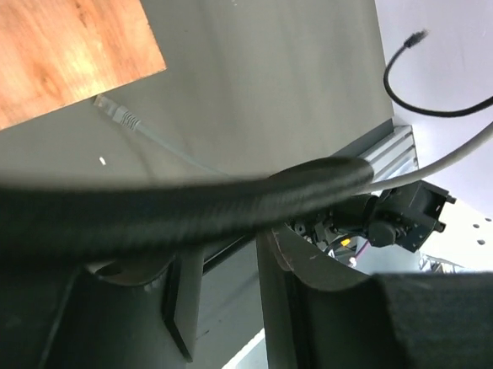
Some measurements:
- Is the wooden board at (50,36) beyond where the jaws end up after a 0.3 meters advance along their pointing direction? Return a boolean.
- False
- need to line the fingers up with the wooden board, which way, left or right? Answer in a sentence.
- To bring the tool in line with the wooden board, nudge it left.
